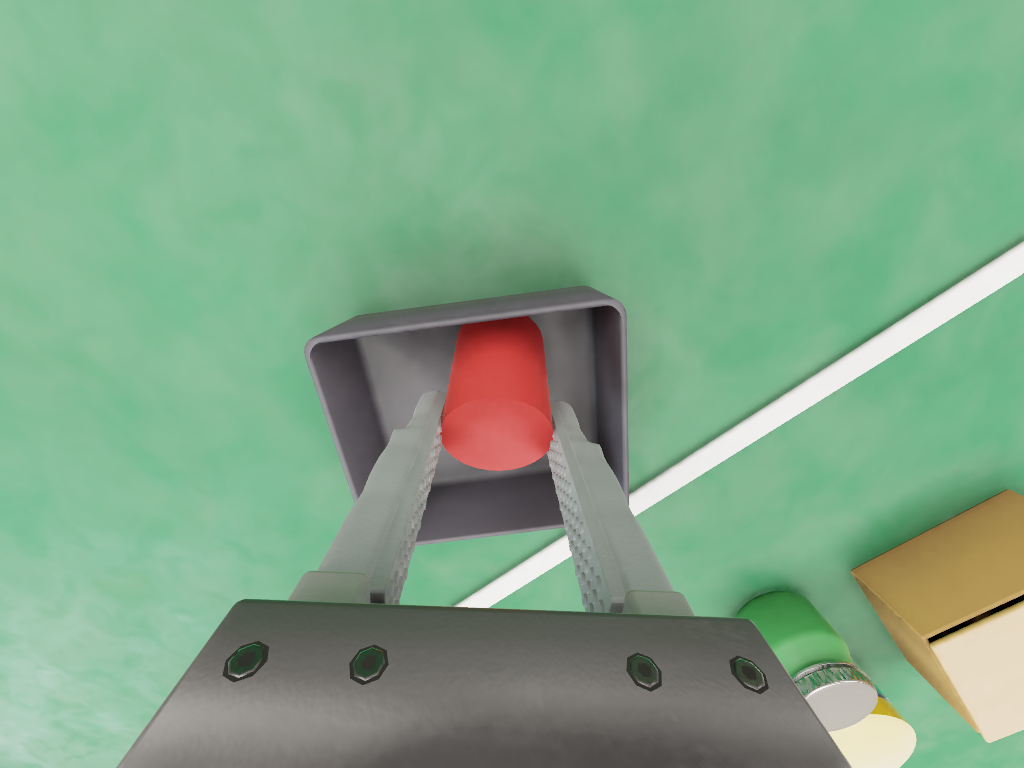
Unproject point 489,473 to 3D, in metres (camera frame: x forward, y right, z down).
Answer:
(0.225, -0.014, 0.054)

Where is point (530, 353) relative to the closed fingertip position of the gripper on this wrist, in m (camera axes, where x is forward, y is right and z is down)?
(-0.012, 0.015, -0.026)

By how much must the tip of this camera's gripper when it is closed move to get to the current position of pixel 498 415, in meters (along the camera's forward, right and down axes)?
(-0.032, 0.002, -0.001)

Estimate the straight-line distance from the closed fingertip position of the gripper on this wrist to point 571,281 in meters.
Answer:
0.078

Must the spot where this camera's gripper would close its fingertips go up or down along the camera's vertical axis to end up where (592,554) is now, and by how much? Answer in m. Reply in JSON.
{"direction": "down", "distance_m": 0.027}

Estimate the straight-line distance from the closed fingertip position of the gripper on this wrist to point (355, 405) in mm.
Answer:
72

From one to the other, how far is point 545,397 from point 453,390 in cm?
3.6

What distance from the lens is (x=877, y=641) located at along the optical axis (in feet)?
0.973

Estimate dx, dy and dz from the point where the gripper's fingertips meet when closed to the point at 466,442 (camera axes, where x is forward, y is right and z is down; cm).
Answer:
(-2.2, -1.1, 1.0)

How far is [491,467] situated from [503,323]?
63mm

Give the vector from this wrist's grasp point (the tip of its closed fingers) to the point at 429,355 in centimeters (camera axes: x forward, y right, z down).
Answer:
(3.0, -3.7, -2.8)

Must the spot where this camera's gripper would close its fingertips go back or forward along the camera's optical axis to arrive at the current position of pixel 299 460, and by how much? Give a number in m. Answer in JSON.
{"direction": "forward", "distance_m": 0.054}

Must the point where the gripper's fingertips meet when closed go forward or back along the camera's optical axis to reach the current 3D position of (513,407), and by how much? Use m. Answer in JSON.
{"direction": "back", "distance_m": 0.035}

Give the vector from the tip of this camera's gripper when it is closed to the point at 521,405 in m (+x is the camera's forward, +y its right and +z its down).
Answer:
(-0.036, 0.010, -0.005)

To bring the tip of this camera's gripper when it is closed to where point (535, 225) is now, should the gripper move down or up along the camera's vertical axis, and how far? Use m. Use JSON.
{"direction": "up", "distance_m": 0.090}

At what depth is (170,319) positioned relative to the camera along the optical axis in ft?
0.622

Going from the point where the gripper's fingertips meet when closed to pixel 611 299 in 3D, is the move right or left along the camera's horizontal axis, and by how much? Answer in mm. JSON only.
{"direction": "right", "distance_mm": 46}

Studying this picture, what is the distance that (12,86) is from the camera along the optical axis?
0.154m

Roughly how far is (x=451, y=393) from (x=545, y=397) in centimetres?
3.7

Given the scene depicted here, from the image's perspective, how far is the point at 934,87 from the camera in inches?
6.47
